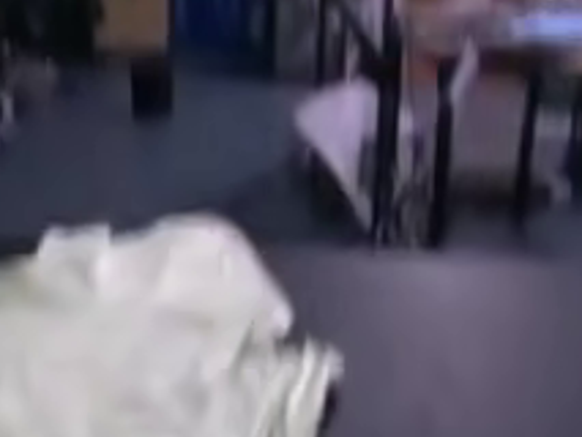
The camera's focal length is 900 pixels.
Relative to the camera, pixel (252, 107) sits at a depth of 5648 mm.
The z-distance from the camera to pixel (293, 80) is 6637 mm.
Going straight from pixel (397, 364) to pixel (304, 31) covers 6204 mm.
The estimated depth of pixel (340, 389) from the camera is 494 mm.
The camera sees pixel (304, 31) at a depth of 6568 mm.
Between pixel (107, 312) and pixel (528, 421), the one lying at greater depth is pixel (107, 312).
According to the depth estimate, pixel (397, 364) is 525 mm from the camera.
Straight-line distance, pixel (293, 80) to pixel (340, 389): 6238 mm.
